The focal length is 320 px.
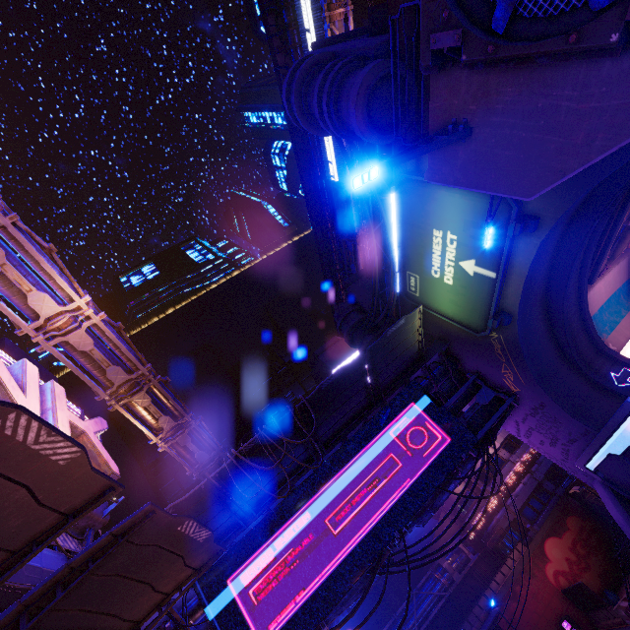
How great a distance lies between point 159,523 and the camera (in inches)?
280

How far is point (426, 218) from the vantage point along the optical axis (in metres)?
15.0

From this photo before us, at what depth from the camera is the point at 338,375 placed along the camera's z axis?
47.7 ft

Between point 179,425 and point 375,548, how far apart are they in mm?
13631

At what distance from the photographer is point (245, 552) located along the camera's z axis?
1377 cm

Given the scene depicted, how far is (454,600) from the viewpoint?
31.1 metres

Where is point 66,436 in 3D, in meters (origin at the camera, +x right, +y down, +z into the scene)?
(-3.90, 1.91, 4.94)

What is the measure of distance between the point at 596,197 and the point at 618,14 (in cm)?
1076

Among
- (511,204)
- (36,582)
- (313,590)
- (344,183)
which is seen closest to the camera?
(36,582)

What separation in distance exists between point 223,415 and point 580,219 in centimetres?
7134

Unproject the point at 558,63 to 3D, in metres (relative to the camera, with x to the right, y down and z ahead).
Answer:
(4.15, -4.29, 5.37)

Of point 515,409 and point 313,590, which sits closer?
point 313,590

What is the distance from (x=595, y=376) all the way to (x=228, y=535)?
64.9ft

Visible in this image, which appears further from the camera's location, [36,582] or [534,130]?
[36,582]

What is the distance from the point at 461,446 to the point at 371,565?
23.0 feet

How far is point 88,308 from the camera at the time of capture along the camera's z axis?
46.9ft

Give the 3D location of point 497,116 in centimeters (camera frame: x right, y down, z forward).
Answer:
(377, -410, 651)

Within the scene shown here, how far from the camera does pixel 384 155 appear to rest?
16.2 meters

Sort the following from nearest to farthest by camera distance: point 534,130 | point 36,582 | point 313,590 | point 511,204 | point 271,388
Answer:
point 534,130
point 36,582
point 511,204
point 313,590
point 271,388

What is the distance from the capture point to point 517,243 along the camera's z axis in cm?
1290

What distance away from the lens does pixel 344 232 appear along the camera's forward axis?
159 ft

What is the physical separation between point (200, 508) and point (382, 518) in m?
8.04

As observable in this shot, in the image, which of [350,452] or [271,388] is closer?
[350,452]
